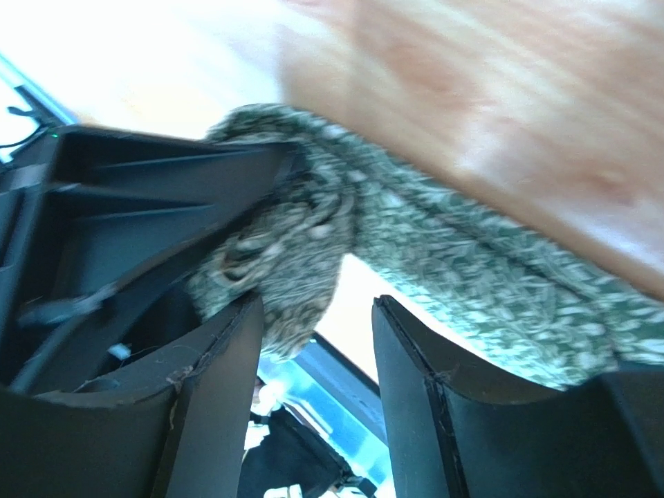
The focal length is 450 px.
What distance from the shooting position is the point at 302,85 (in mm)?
142

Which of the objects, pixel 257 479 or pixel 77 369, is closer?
pixel 77 369

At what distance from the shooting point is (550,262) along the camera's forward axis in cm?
11.8

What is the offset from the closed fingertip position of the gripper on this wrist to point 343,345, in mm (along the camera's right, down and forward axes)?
(14, 53, 175)

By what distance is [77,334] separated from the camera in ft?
0.366

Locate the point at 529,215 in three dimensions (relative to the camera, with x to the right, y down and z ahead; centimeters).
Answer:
(5.0, -0.8, 11.4)

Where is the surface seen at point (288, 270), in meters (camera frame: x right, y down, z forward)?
(-0.015, 0.007, 0.152)

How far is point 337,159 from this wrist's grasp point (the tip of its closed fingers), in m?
0.048

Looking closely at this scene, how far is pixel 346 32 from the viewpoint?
0.114 m

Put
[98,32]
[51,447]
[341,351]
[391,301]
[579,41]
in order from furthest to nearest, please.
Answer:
[341,351] > [98,32] > [391,301] > [579,41] > [51,447]

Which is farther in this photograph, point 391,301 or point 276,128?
point 276,128

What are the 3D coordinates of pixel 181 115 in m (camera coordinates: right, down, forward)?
(-0.080, -0.071, 0.233)

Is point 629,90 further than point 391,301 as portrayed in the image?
No

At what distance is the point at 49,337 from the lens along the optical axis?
112mm

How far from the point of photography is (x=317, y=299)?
16.8 cm

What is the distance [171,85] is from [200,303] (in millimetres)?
122

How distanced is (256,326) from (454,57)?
0.098 metres

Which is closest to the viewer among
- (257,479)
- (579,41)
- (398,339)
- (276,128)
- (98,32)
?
(579,41)

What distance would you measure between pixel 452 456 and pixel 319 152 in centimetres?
11.1

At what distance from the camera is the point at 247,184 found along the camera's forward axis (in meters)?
0.140

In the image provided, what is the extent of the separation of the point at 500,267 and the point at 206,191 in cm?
9.1

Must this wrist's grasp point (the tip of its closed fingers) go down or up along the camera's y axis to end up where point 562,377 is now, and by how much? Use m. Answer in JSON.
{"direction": "down", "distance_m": 0.021}

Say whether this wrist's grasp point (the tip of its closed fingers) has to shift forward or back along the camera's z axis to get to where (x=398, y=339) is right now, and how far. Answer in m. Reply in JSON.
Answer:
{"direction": "back", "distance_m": 0.049}

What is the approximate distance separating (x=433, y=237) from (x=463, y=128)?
0.044m

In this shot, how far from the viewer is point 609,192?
94 mm

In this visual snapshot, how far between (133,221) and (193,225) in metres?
0.019

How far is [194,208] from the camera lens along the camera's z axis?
133mm
